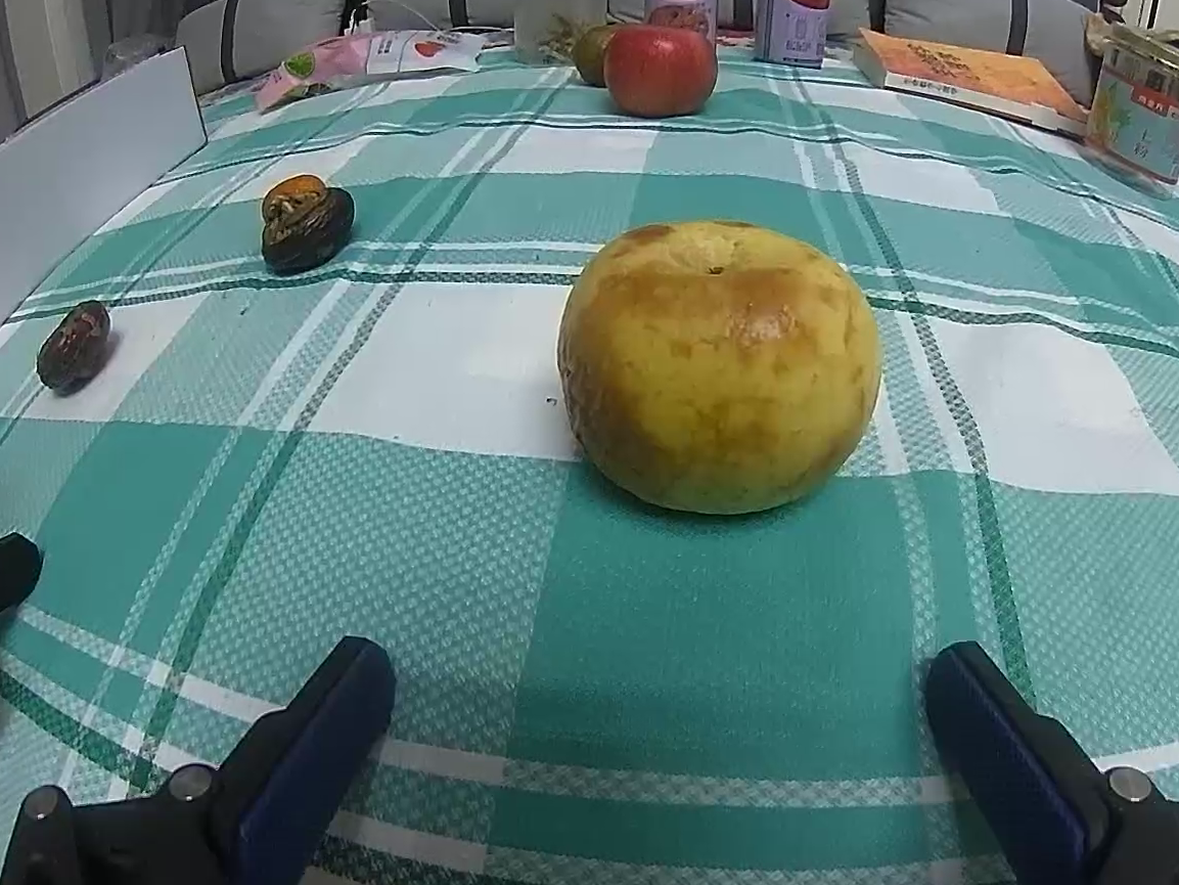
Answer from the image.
If you walked around to the far side and faced the camera, would the apple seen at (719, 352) be on your right or left relative to the orange book? right
If you convert top-origin pixel y to y-up coordinates using y' = height - y, which has the smaller y', the orange book or the apple? the apple
If the apple were moved to exactly where the orange book is, would it look bigger in the photo? no
Someone named the side of the orange book that the apple is on and got it wrong. Which side did they name, right or left? right
When handing tools across in bottom-to-top image order, which of the orange book or the apple passes over last? the orange book
